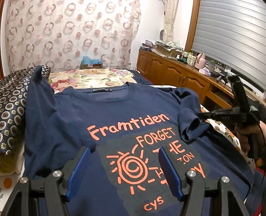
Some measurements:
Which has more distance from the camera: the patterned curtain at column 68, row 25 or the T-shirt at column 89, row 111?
The patterned curtain
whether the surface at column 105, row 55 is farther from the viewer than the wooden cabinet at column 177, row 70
Yep
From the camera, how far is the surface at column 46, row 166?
Approximately 13.0 centimeters
